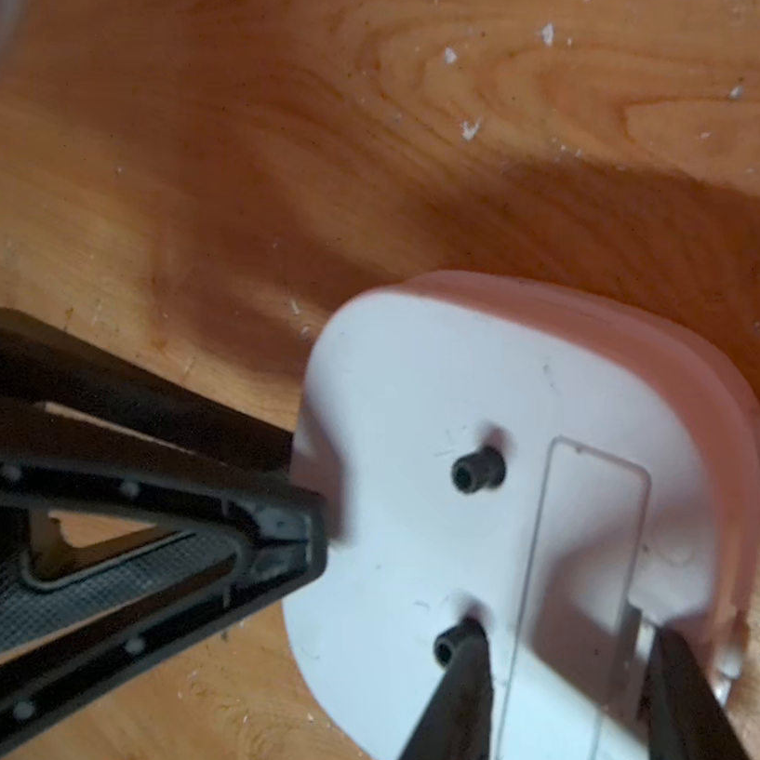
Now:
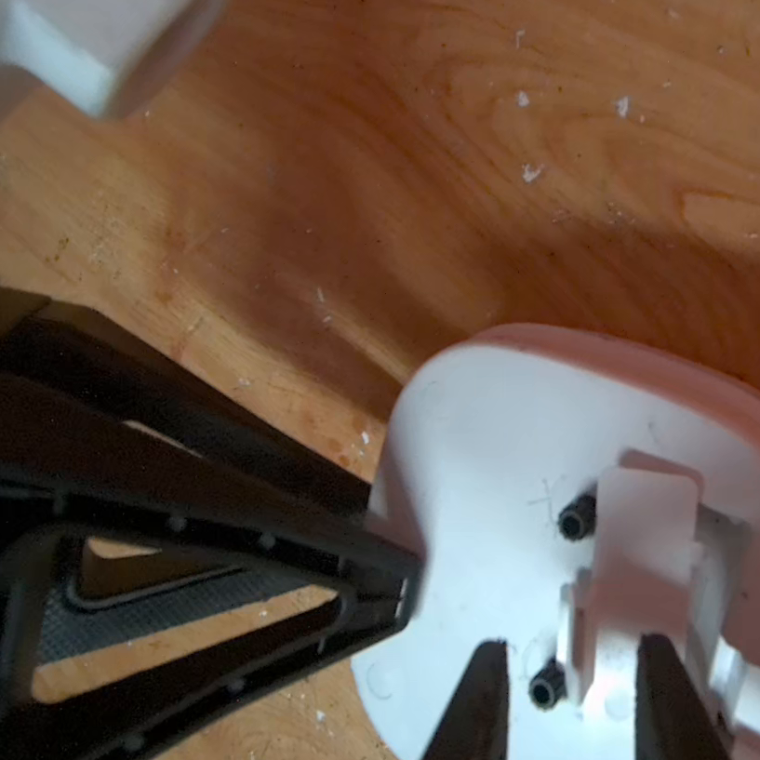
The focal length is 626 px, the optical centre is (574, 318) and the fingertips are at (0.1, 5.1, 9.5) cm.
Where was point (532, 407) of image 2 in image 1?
[436, 354]
